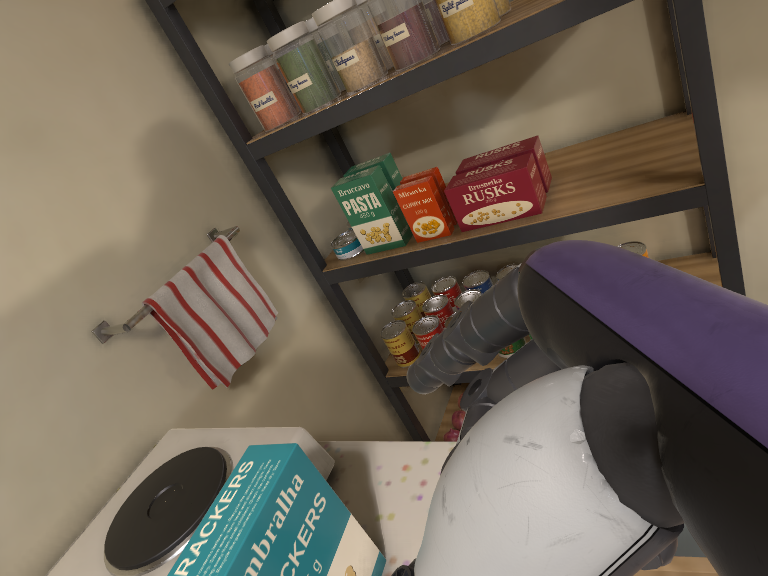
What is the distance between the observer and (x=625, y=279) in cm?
14.4

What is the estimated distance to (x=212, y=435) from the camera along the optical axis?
65.1cm

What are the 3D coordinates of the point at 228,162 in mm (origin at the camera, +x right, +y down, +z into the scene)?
(-340, -274, 1096)

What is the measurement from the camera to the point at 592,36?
1.041 meters

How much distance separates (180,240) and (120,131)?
0.215 m

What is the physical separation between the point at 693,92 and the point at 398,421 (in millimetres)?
1102

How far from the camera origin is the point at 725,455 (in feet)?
0.293

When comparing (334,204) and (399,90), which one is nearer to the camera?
(399,90)

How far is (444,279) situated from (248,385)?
65.8 centimetres

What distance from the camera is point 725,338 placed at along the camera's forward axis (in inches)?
4.08

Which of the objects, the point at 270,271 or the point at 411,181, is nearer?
the point at 411,181

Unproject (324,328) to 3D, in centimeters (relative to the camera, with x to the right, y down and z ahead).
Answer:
(-15.2, 10.3, 127.7)

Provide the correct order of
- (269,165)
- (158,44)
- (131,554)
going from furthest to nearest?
(269,165) > (158,44) > (131,554)

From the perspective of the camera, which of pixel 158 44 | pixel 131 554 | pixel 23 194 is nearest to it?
pixel 131 554

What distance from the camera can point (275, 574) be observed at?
14.12 inches

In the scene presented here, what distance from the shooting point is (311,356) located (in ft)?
4.001

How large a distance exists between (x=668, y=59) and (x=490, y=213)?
483mm

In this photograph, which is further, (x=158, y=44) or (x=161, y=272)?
(x=158, y=44)

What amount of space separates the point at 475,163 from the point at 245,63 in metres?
0.510

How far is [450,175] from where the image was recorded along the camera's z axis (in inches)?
52.89

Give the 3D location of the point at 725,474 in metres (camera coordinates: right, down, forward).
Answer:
(0.060, 0.033, 0.088)

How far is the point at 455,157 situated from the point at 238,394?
791 millimetres

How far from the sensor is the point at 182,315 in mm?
852
